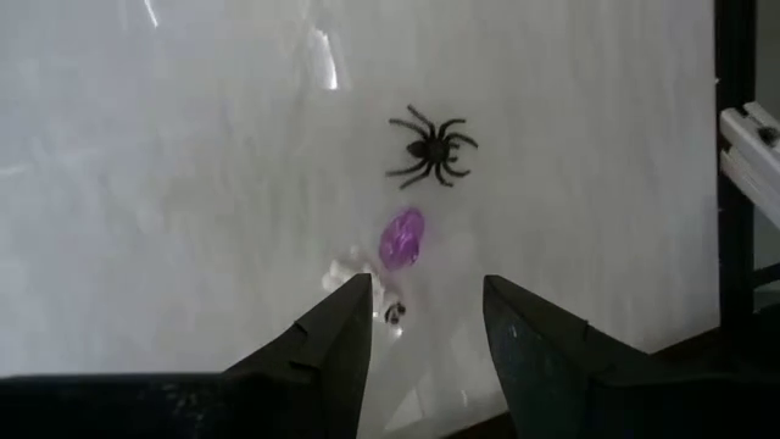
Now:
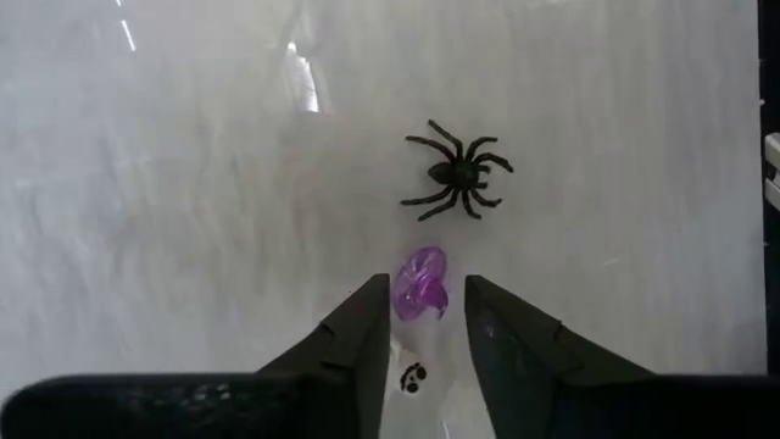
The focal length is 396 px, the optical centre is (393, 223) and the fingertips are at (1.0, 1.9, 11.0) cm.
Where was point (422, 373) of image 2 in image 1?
[402, 310]
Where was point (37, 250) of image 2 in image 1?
[107, 211]
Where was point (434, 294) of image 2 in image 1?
[413, 249]
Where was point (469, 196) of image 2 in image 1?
[441, 168]
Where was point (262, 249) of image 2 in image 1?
[275, 211]
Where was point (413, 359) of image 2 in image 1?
[395, 299]
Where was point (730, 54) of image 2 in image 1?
[686, 42]
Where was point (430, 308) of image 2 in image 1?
[410, 260]
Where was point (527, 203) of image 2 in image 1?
[493, 173]
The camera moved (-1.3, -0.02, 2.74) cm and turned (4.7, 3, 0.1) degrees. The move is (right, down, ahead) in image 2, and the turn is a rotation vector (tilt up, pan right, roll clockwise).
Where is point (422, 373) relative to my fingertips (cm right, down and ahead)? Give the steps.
In image 1: (402, 310)
Lens distortion: small
Corrected for the turn = (402, 310) rotated by (-4.7, -3, -0.1) degrees = (381, 345)
Shift in x = 381 − 422 = -41 px
Pixels from centre = 381 − 393 = -12 px
Depth = (focal length × move right − pixels from centre × move ahead) ÷ shift = (396 × (-1.3) − (-12) × 2.74) ÷ (-41) = (-514.8 − (-32.88)) ÷ (-41) = -481.92 ÷ (-41) = 11.8 cm
Right of the camera = (x − centre x) × depth ÷ focal length = (422 − 393) × 11.8 ÷ 396 = 0.9 cm
Down from the camera = (y − centre y) × depth ÷ focal length = (373 − 223) × 11.8 ÷ 396 = 4.5 cm
From the fingertips = (right, down, depth) − fingertips = (0.9, 4.5, 11.8) − (1.0, 1.9, 11.0) = (-0.1, 2.6, 0.8) cm
Is that point where the fingertips would close? no
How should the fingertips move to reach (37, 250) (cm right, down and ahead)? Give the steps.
In image 1: (107, 211)
Lens distortion: small
Corrected for the turn = (107, 211) rotated by (-4.7, -3, -0.1) degrees = (74, 244)
Shift in x = 74 − 37 = 37 px
Pixels from centre = 74 − 393 = -319 px
Depth = (focal length × move right − pixels from centre × move ahead) ÷ shift = (396 × (-1.3) − (-319) × 2.74) ÷ 37 = (-514.8 − (-874.06)) ÷ 37 = 359.26 ÷ 37 = 9.7 cm
Right of the camera ≈ -8.9 cm
Down from the camera ≈ 0.7 cm
From the fingertips = (right, down, depth) − fingertips = (-8.9, 0.7, 9.7) − (1.0, 1.9, 11.0) = (-9.9, -1.2, -1.3) cm
Is that point where the fingertips would close? no
